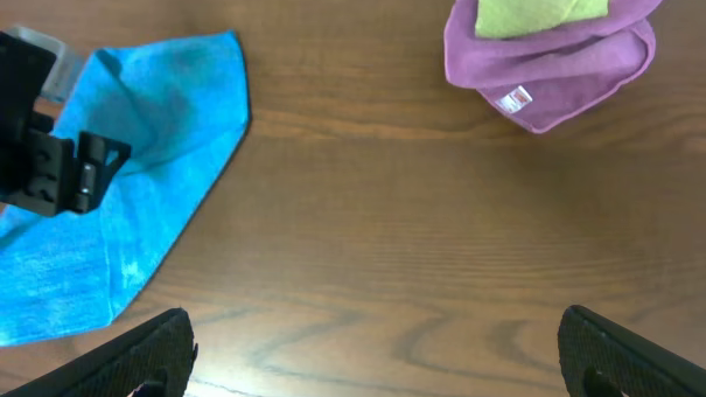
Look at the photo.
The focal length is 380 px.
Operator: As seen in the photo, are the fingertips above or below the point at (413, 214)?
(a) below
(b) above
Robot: (a)
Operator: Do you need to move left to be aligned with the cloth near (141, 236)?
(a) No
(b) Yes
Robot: (b)
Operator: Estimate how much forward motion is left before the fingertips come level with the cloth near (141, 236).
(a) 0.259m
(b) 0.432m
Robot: (a)
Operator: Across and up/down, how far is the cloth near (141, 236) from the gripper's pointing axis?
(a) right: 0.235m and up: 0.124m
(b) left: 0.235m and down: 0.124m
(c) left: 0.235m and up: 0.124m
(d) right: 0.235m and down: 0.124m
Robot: (b)
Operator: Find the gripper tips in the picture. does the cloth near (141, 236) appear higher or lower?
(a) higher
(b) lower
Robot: (a)
